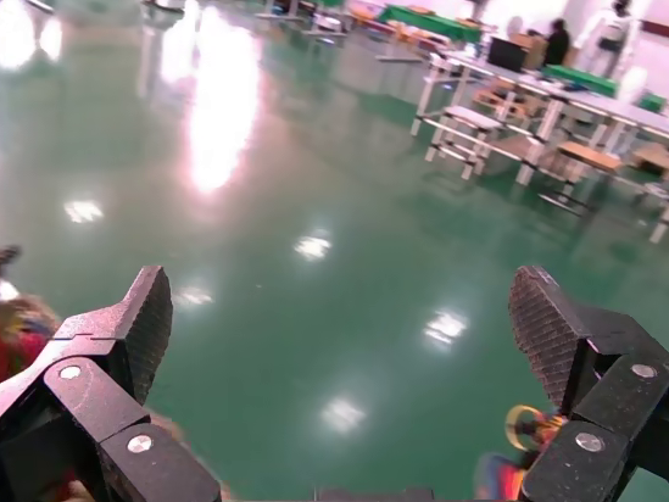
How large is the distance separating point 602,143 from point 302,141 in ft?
7.883

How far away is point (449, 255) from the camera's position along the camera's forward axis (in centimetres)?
284.0

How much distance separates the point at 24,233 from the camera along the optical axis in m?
2.007

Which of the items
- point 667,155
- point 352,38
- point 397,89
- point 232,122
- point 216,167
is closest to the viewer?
point 216,167

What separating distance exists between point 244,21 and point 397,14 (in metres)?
2.073

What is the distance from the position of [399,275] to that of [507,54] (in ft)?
8.032

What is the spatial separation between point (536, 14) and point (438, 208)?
4.605 meters

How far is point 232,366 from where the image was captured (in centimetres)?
173.2

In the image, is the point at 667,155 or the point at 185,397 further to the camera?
the point at 667,155

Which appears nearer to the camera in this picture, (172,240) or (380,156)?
(172,240)

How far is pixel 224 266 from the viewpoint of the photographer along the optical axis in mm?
2190

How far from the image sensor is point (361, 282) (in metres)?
2.385

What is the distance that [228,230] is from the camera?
243.6 cm

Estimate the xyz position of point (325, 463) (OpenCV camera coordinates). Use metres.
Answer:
(-0.027, 0.607, 1.515)

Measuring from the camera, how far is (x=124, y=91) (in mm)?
3584

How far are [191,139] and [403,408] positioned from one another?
217.3 cm

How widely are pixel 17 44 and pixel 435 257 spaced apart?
3477 millimetres

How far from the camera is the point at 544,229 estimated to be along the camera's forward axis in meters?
3.525

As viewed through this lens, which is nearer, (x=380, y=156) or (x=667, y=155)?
(x=380, y=156)

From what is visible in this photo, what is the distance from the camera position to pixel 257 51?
18.656 feet

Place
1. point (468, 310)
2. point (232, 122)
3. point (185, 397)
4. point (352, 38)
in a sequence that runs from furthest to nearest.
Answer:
1. point (352, 38)
2. point (232, 122)
3. point (468, 310)
4. point (185, 397)

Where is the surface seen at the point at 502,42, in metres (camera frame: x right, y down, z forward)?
(1.256, -1.572, 4.065)

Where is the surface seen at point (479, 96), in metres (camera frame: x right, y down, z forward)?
(1.344, -1.440, 5.044)
